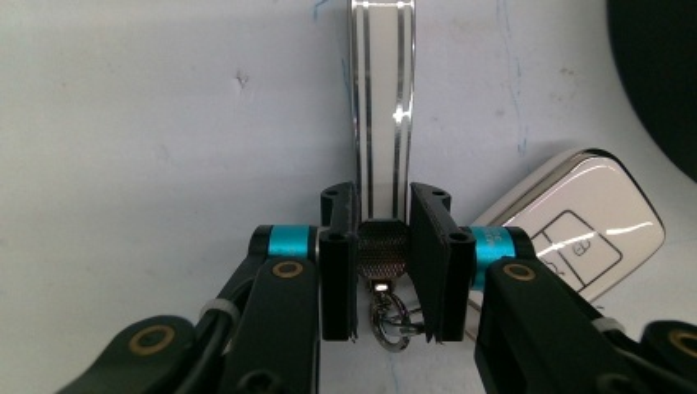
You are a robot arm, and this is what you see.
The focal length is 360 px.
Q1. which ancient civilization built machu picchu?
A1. the inca built machu picchu in the 15th century.

Q2. Who's closer to the camera, the key-fob strap at (x=382, y=107) or the surface at (x=454, y=173)? Tell me briefly.
A2. Going with the key-fob strap at (x=382, y=107).

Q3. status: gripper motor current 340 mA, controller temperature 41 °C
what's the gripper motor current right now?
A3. 340 mA

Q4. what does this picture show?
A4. a black two-jaw gripper is positioned around the end of a pale, silver-striped strap, with a cream key fob lying nearby on a whitish surface.

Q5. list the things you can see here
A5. a black gripper with teal bands, a pale striped strap with a metal ring, a cream key fob, a whitish surface and a dark rounded object.

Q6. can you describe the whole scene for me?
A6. a black gripper with teal bands has its two jaws on either side of the end of a pale strap with silvery stripes and a metal ring. a cream-colored key fob lies to the right on a whitish surface with some blue marks. part of a dark rounded object shows in the top right corner.

